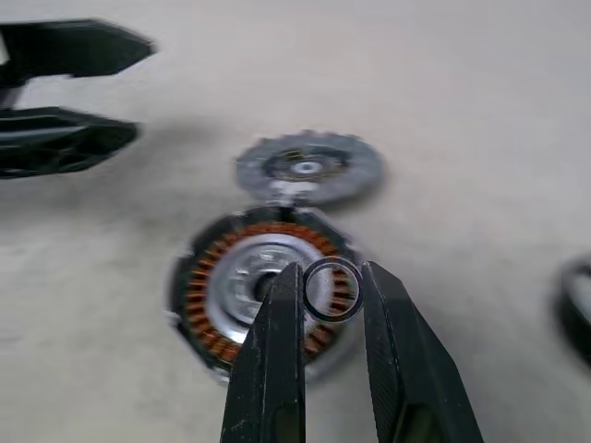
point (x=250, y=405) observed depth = 61 mm.
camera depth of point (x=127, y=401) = 147 mm.
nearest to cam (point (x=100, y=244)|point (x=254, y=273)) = Point (x=254, y=273).
